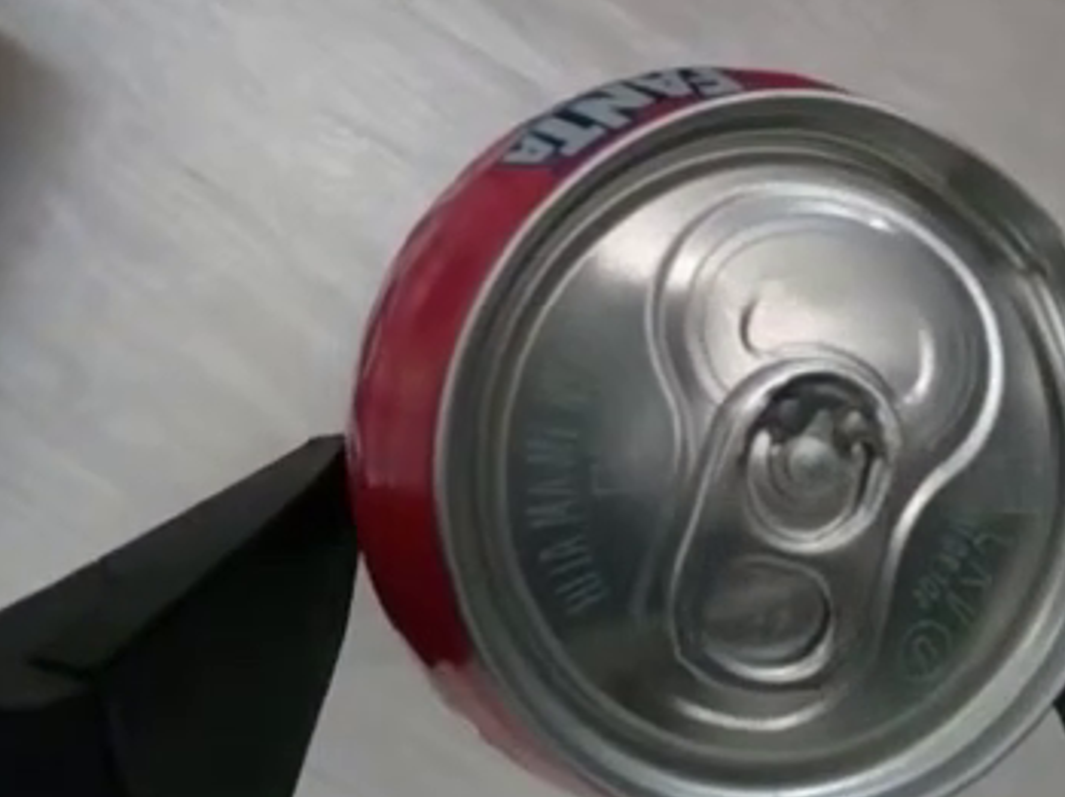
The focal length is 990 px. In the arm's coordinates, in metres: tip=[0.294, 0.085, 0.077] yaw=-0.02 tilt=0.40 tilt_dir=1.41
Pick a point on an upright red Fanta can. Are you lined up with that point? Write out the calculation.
Upright red Fanta can: pixel (740, 456)
Spot straight below the gripper: (690, 485)
Gap right in the image ~ -0.001 m
Gap up in the image ~ 0.007 m
Image right, in the arm's axes = (cos(yaw), sin(yaw)) = (cos(-0.02), sin(-0.02)) = (1.000, -0.020)
Image up, in the arm's axes = (-sin(yaw), cos(yaw)) = (0.020, 1.000)
Move = gap right * image right + gap up * image up = -0.001 * (1.000, -0.020) + 0.007 * (0.020, 1.000) = (-0.001, 0.007) m
New position = tip + move = (0.294, 0.085) + (-0.001, 0.007) = (0.293, 0.092) m
Distance to move = sqrt((-0.001)**2 + 0.007**2) = 0.007 m
Lined up (within 0.02 m)? 0.007 < 0.02, so yes
